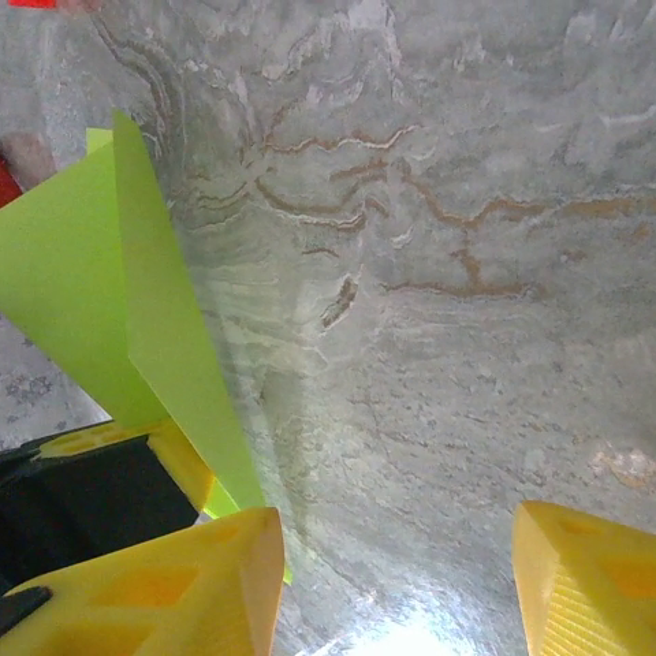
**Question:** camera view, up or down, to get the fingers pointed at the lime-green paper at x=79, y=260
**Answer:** up

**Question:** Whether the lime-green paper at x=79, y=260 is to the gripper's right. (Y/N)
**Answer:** N

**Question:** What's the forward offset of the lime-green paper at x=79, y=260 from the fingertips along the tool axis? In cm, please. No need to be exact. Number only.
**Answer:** 11

